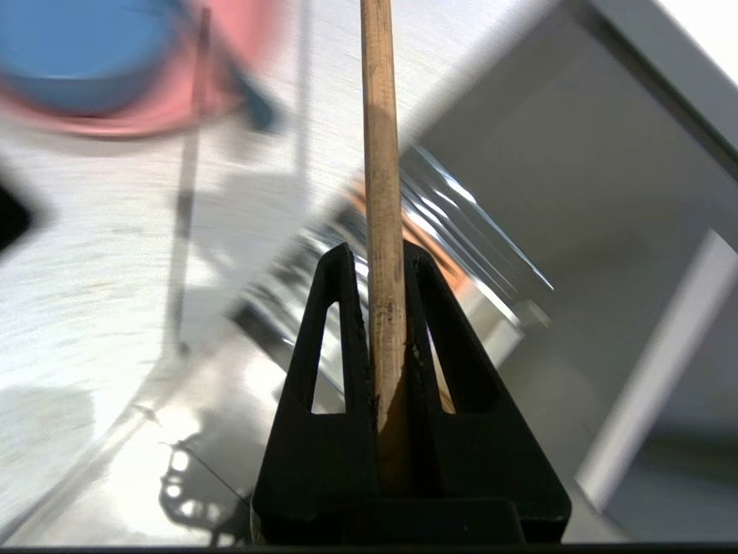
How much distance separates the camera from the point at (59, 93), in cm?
Roughly 24.7 cm from the viewpoint.
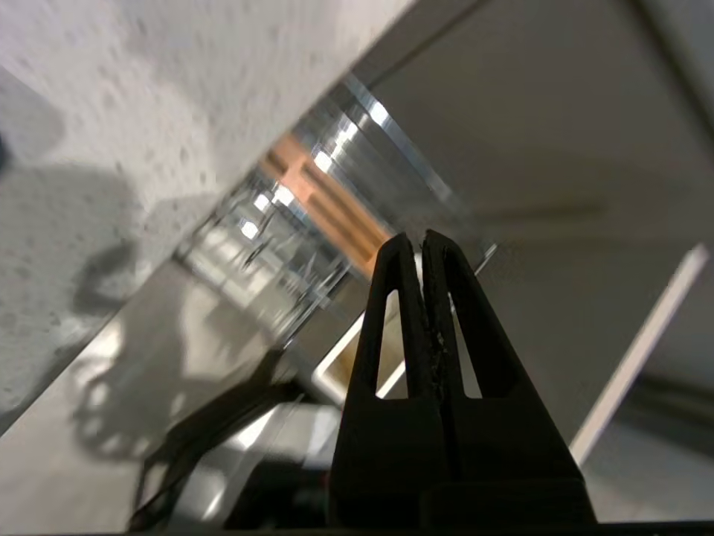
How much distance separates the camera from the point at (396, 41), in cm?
Roughly 49.0 cm from the viewpoint.
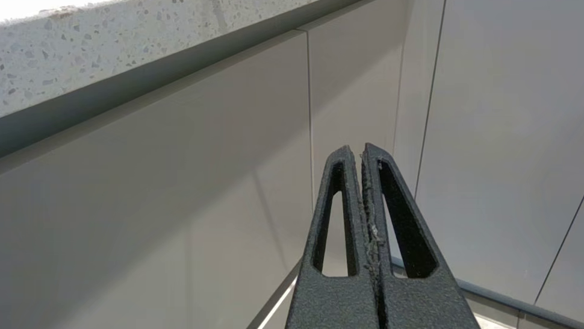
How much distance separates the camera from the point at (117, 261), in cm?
Roughly 31.0 cm from the viewpoint.
